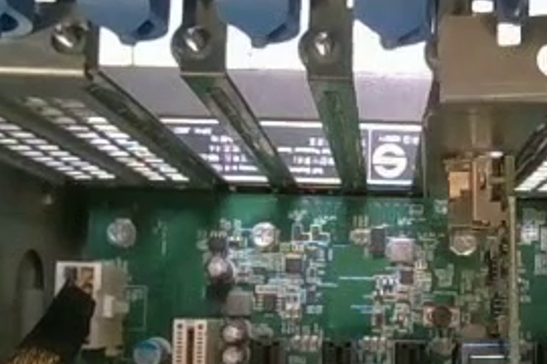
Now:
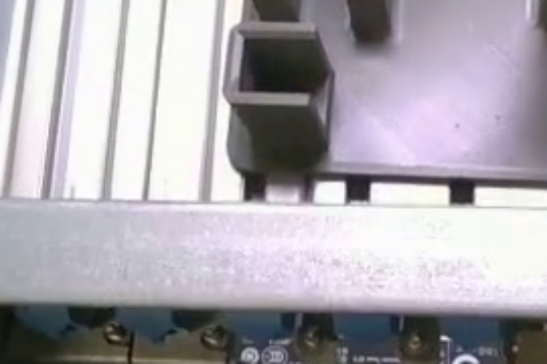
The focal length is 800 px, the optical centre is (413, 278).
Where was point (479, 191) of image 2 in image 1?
out of view
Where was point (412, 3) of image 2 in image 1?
out of view
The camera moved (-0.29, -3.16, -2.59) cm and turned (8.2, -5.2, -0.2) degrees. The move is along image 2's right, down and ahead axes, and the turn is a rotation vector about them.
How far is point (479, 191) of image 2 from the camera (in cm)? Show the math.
Match in image 1: out of view, so can't triangulate
Depth ≈ 30.1 cm
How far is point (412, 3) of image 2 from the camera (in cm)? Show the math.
Match in image 1: out of view, so can't triangulate
Depth ≈ 31.3 cm
